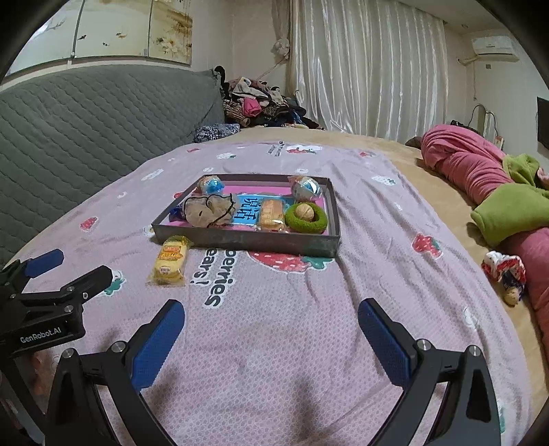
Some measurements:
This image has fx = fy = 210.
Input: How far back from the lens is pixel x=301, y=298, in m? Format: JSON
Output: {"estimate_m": 0.221}
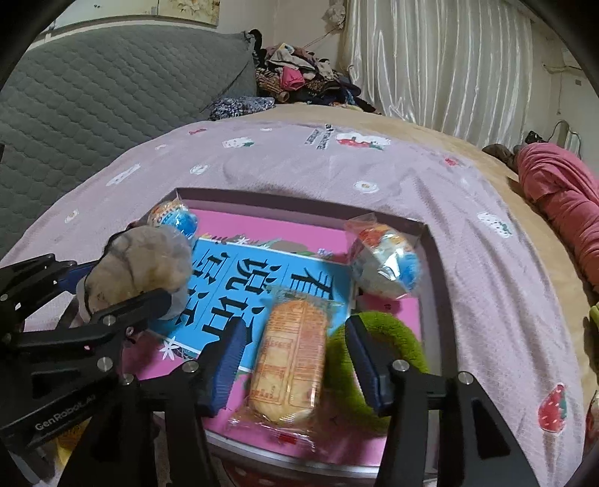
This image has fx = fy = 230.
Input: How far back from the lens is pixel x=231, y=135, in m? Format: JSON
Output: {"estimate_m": 0.496}
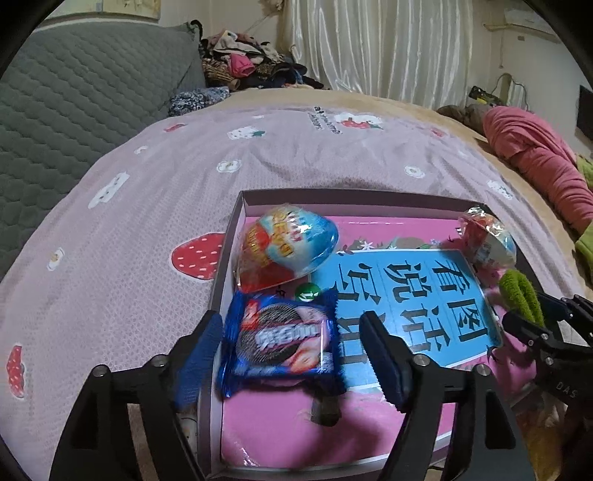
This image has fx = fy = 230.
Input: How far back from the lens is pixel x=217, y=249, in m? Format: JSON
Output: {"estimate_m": 0.196}
